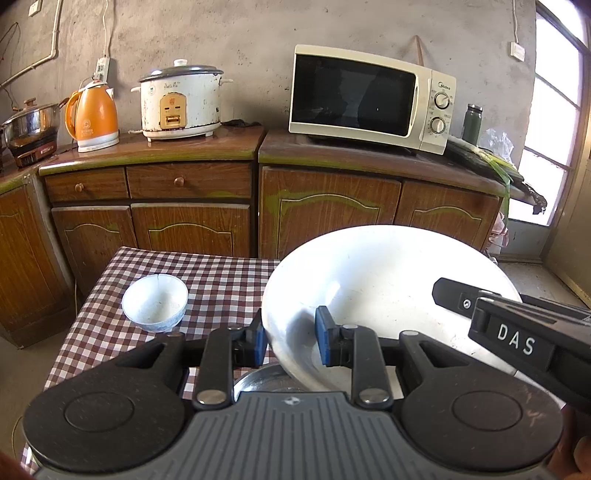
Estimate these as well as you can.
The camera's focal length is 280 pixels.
**Work out how far pixel (147, 268) is from the camera's viewpoint. Use millimeters.**
Approx. 605 millimetres.

**What's the z-distance of pixel (141, 308) from the camera (millimeters)?**
Approx. 462 millimetres.

**quick check: pixel (360, 26) or pixel (361, 79) closer to cam?**
Pixel (361, 79).

**Which is the more distant of pixel (479, 321) and pixel (180, 176)?**
Pixel (180, 176).

**What's the spatial distance between pixel (180, 176) and pixel (147, 268) (millimeters)?**
Approx. 255 millimetres.

**Does pixel (298, 112) sit beyond the 800 millimetres mark from the camera? Yes or no?**
No.

**Judging from the image, how far is pixel (141, 308) from pixel (479, 321) (millimeters)?**
Approx. 526 millimetres.

**What's the as-the-crow-flies distance from pixel (361, 79) to pixel (298, 112) (millimeters)?**
Approx. 189 millimetres.

